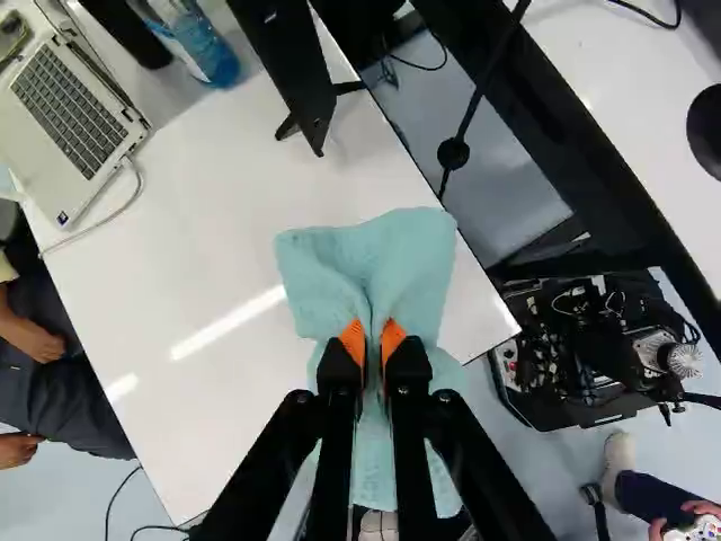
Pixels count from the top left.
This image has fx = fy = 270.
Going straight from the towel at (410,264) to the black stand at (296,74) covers 20.8 centimetres.
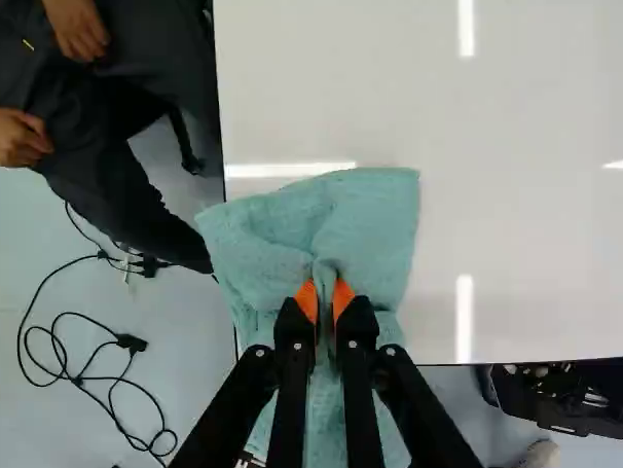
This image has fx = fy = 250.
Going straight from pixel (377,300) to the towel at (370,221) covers 6.1 centimetres.
